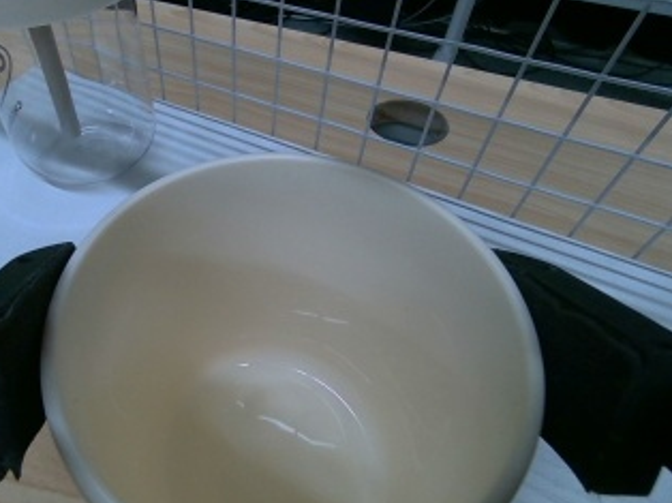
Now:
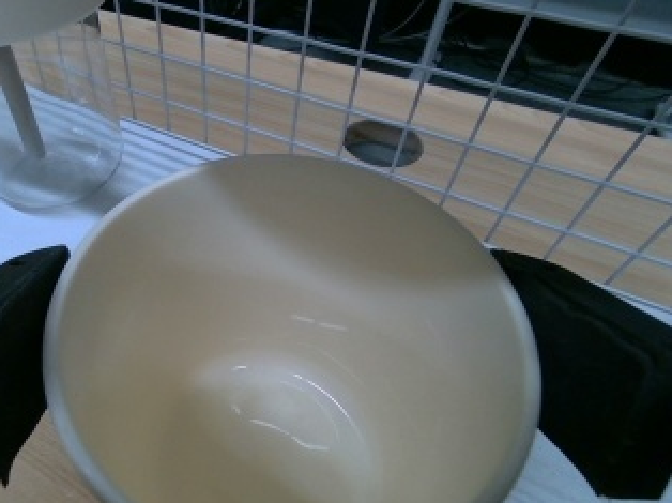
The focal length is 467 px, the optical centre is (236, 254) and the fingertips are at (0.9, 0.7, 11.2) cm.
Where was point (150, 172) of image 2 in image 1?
[181, 150]
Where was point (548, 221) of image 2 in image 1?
[576, 196]
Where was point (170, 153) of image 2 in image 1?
[199, 132]
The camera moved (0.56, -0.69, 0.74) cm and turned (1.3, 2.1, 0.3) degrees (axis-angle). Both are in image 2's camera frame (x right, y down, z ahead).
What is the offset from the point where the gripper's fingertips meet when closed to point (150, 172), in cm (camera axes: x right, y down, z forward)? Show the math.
Match in image 1: (181, 150)
Lens distortion: small, but the point shifts too little to triangulate reliably
Depth by eye ~ 24.2 cm
Right of the camera = (x - centre x) * depth / focal length = (150 - 236) * 24.2 / 467 = -4.5 cm
Down from the camera = (y - centre y) * depth / focal length = (172 - 254) * 24.2 / 467 = -4.2 cm
From the fingertips = (right, down, depth) - fingertips = (-4.5, -4.2, 24.2) - (0.9, 0.7, 11.2) = (-5.4, -4.9, 13.0) cm
Is that point where the fingertips would close? no
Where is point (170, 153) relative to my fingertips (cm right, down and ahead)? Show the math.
Match in image 1: (199, 132)
Lens distortion: small, but the point shifts too little to triangulate reliably
Depth by eye ~ 25.2 cm
Right of the camera = (x - centre x) * depth / focal length = (170 - 236) * 25.2 / 467 = -3.6 cm
Down from the camera = (y - centre y) * depth / focal length = (153 - 254) * 25.2 / 467 = -5.5 cm
From the fingertips = (right, down, depth) - fingertips = (-3.6, -5.5, 25.2) - (0.9, 0.7, 11.2) = (-4.5, -6.2, 14.0) cm
Is that point where the fingertips would close? no
